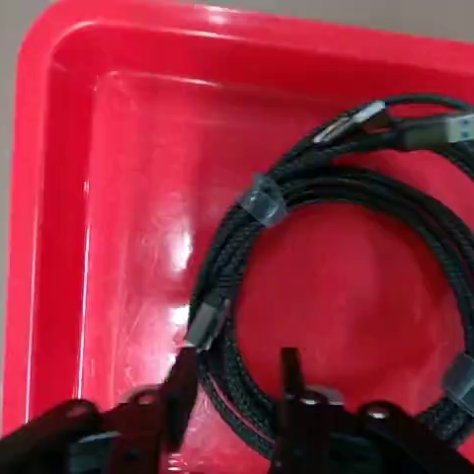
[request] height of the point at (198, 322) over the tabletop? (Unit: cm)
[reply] 2.0
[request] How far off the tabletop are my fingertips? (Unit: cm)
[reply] 5.5
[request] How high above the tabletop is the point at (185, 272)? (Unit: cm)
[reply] 0.0
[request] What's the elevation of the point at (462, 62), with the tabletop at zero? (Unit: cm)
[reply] 3.7
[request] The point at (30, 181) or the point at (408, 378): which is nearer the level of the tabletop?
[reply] point at (408, 378)
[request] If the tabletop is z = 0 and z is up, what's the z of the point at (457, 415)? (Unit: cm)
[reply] 2.5
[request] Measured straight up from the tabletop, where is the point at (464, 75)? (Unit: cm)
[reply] 3.4
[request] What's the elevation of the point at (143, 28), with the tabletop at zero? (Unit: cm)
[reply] 3.6
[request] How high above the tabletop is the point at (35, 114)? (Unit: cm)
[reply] 3.0
